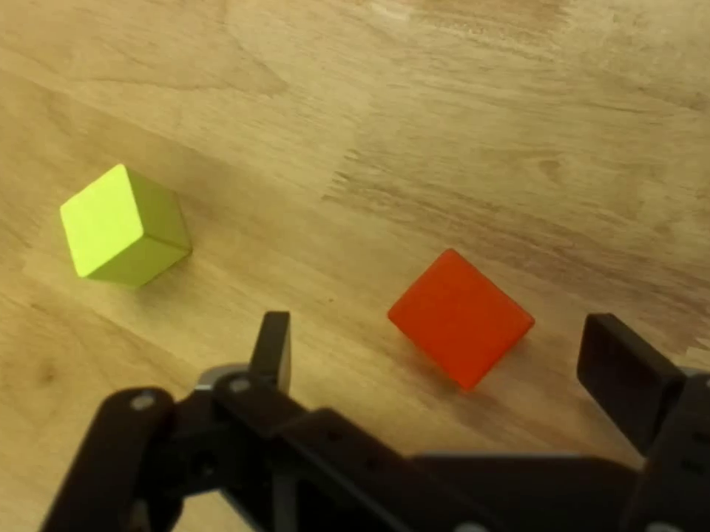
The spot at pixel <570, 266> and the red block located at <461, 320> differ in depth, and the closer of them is the red block located at <461, 320>.
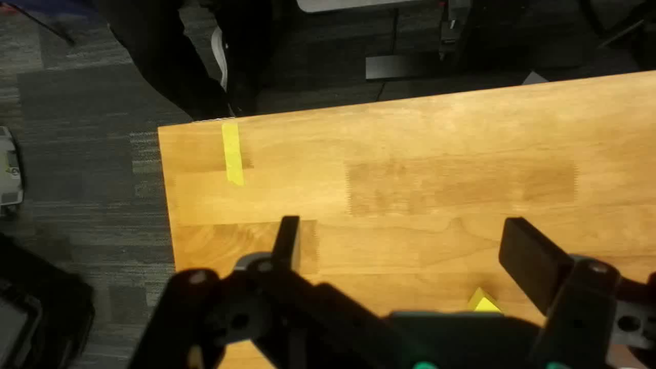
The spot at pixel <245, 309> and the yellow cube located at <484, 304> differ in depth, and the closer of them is the spot at pixel <245, 309>.
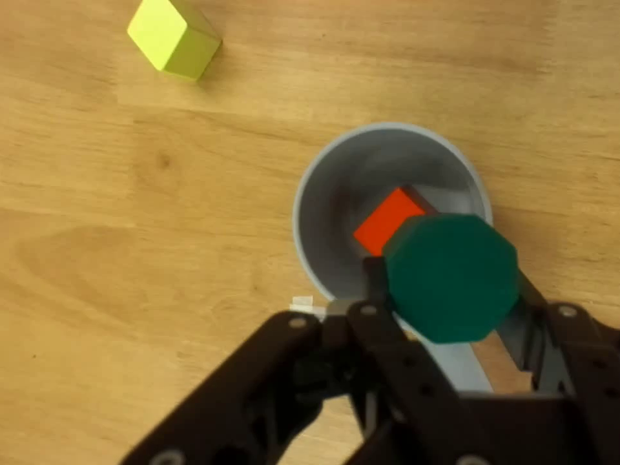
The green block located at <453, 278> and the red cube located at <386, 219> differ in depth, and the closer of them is the green block.
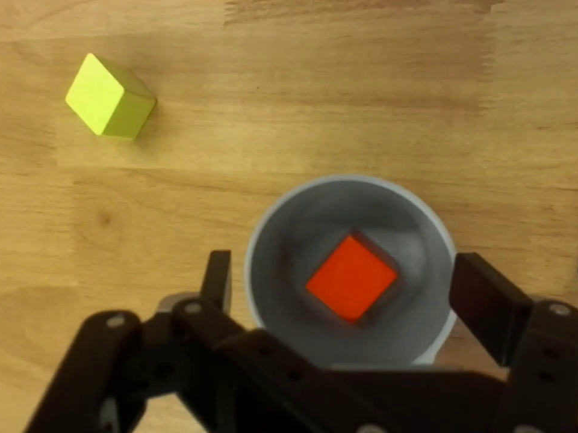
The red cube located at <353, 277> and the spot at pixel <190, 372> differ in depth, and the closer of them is the spot at pixel <190, 372>.
